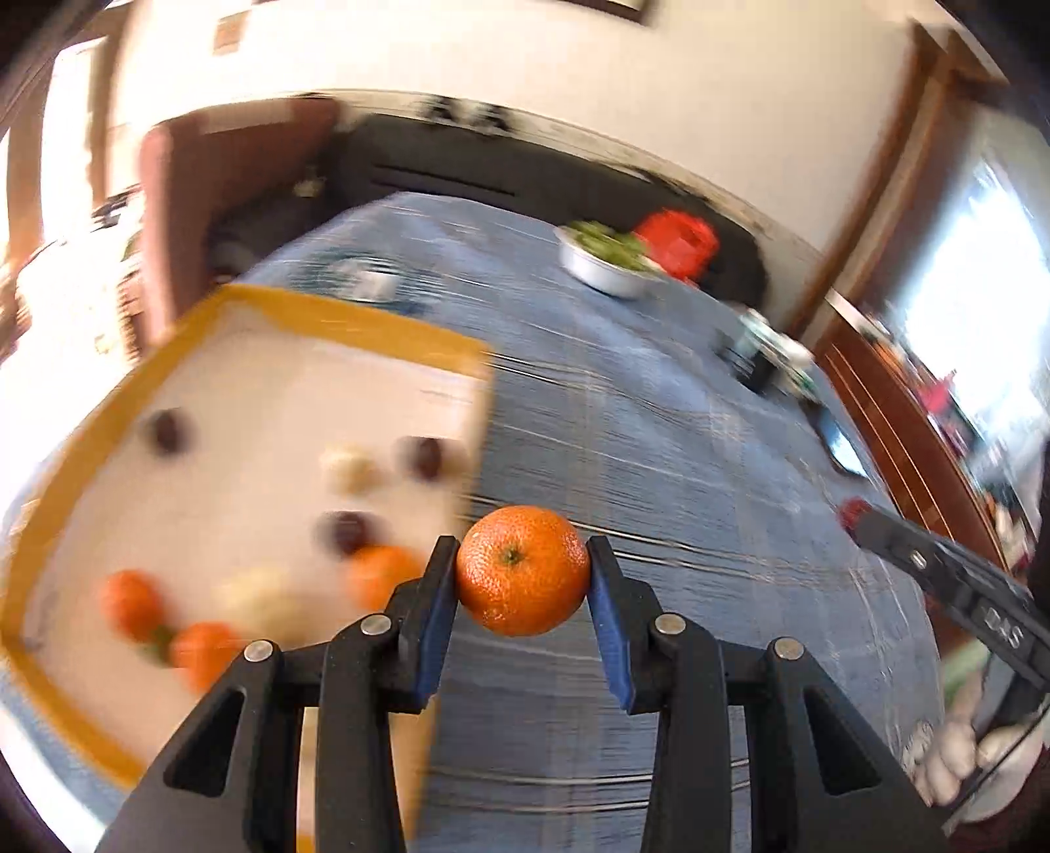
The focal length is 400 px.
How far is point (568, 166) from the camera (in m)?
1.253
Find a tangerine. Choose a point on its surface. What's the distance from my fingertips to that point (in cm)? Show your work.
Where the fingertips would meet: at (522, 546), depth: about 13.1 cm
Tangerine: at (523, 563), depth: about 9.8 cm
Ahead = object depth - fingertip depth = 9.8 - 13.1 = -3.3 cm
Right of the fingertips: about 0.0 cm
Down from the fingertips: about -0.4 cm
Straight-line distance = sqrt(ahead^2 + right^2 + down^2) = sqrt((-3.3)^2 + 0.0^2 + (-0.4)^2) = 3.3 cm
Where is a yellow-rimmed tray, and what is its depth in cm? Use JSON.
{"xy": [275, 377], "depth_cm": 24.9}
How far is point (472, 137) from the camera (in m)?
1.207
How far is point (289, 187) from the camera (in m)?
1.144
